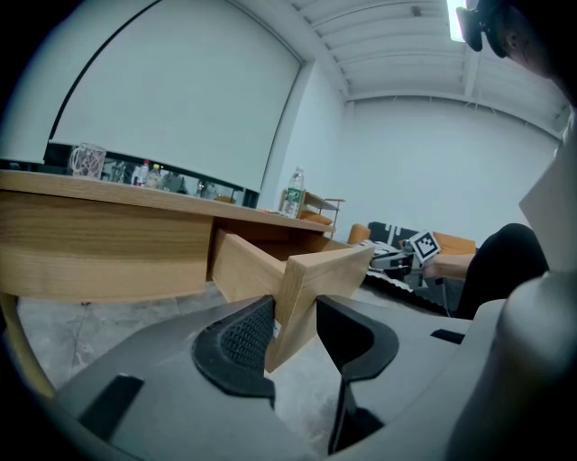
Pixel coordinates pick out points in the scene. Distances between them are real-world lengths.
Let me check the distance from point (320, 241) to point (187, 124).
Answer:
115.5 centimeters
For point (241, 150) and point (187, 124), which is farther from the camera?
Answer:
point (241, 150)
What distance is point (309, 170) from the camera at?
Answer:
146.2 centimeters
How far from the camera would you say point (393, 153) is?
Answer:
143.9 centimeters
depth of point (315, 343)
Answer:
46.7 centimeters
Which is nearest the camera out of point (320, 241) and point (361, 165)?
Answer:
point (320, 241)
